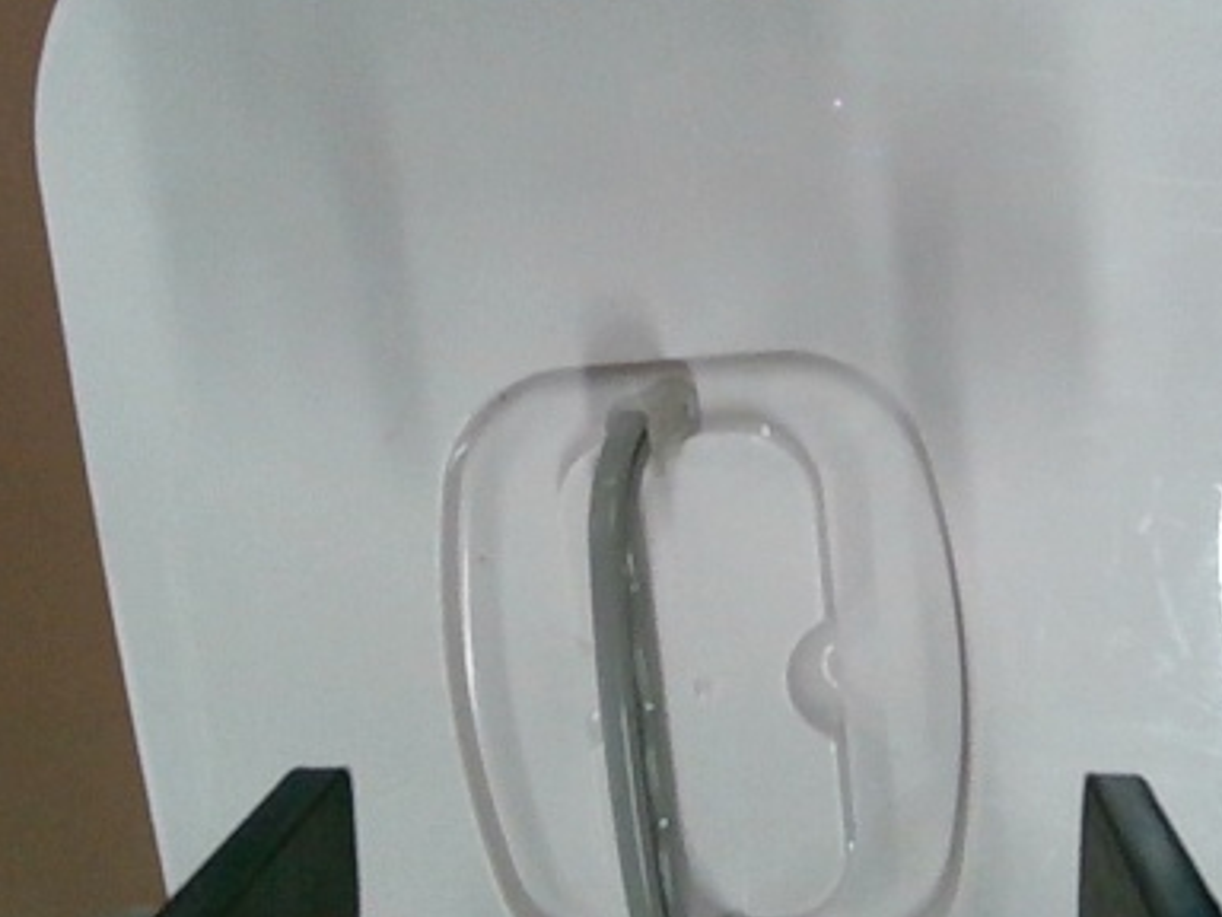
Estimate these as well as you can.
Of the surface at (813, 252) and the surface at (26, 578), the surface at (26, 578) is lower.
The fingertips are twenty-two centimetres off the work surface.
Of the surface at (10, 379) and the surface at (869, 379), the surface at (869, 379) is higher.
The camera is thirty-seven centimetres above the work surface.
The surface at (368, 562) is sixteen centimetres above the work surface.
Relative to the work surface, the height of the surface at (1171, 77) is sixteen centimetres.
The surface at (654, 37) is sixteen centimetres above the work surface.
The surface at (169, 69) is sixteen centimetres above the work surface.
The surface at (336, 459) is sixteen centimetres above the work surface.
